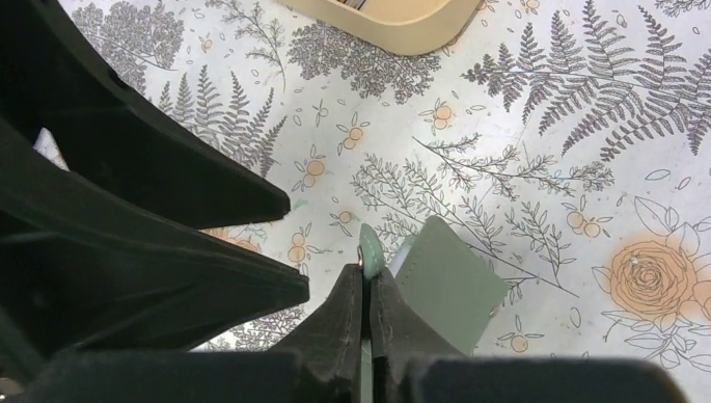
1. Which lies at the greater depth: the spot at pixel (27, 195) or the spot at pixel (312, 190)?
the spot at pixel (312, 190)
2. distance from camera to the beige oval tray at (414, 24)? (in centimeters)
about 26.8 cm
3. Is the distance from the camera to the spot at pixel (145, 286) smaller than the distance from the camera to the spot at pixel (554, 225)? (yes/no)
yes
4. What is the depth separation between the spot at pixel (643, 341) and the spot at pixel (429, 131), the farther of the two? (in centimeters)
about 6.9 cm
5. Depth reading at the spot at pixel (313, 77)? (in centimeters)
about 33.5 cm
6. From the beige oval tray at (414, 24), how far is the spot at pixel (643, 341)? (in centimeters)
about 21.6 cm
